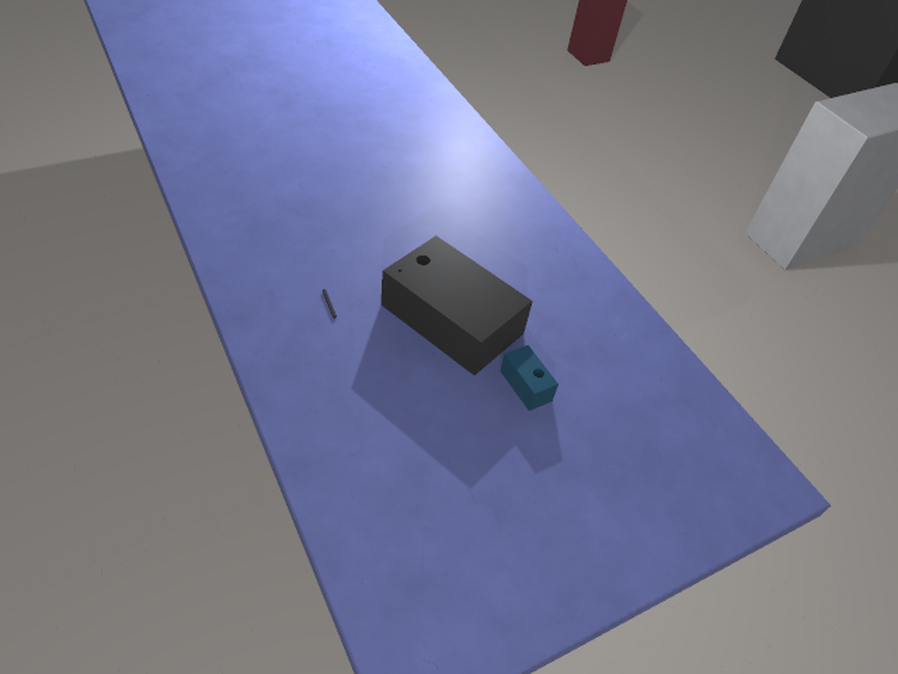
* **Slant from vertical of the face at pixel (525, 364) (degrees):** 89
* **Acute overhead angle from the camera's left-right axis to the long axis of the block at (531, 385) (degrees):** 61
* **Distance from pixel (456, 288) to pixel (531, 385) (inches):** 6
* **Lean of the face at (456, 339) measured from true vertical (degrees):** 0
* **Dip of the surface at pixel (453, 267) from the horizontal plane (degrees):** 0
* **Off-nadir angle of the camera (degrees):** 41
